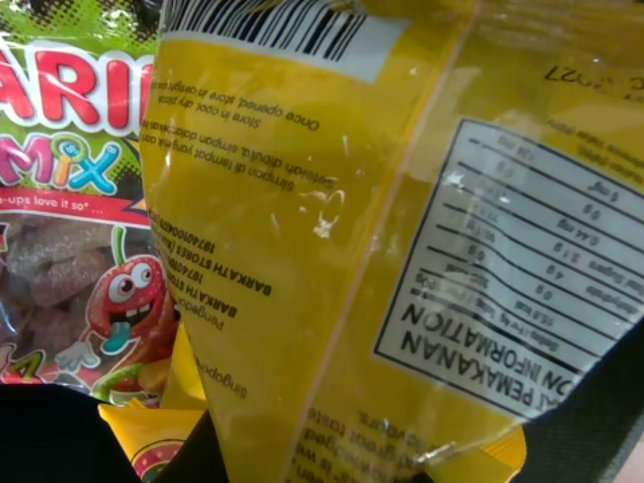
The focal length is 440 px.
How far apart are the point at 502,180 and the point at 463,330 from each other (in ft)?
0.07

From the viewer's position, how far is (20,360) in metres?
0.13

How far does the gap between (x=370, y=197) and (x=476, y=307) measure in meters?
0.02

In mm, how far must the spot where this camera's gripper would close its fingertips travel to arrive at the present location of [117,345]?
68

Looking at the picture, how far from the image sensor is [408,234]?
6.4cm

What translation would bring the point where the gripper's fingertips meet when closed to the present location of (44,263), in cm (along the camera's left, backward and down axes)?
(7.9, -3.5, -2.7)

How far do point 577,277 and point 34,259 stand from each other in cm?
14.1

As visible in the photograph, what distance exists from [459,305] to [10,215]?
13.1 cm

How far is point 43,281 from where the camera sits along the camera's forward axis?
0.426ft

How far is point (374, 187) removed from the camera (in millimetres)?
65

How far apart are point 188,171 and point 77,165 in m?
0.07

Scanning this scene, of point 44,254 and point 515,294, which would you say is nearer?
point 515,294

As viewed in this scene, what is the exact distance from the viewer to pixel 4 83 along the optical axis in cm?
11.1

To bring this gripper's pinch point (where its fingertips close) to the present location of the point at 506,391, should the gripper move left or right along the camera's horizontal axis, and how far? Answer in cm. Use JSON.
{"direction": "right", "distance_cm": 3.4}

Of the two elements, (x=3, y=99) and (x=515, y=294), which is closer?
(x=515, y=294)

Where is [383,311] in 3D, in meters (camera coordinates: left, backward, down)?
(-0.009, -0.065, 0.010)

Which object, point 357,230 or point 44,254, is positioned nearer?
point 357,230

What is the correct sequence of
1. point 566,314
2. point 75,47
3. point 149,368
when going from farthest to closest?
point 149,368
point 75,47
point 566,314

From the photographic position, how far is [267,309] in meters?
0.07

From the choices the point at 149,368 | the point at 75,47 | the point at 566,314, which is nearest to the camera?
the point at 566,314

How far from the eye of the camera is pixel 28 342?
12.9 centimetres

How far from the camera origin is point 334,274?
0.07 m

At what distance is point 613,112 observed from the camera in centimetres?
6.5

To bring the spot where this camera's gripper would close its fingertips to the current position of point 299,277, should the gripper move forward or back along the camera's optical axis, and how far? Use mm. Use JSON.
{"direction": "back", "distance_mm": 28}

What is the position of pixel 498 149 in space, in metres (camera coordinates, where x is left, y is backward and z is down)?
(-0.025, -0.064, -0.013)

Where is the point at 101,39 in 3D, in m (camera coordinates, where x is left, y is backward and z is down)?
(0.059, -0.112, -0.054)

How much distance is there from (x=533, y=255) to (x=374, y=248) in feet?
0.07
